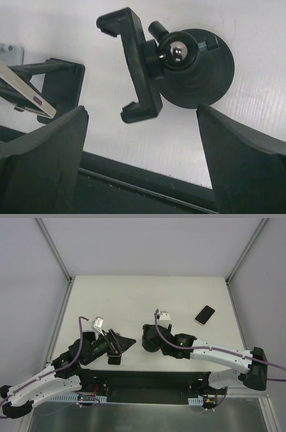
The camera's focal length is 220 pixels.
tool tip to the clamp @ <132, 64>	0.031 m.
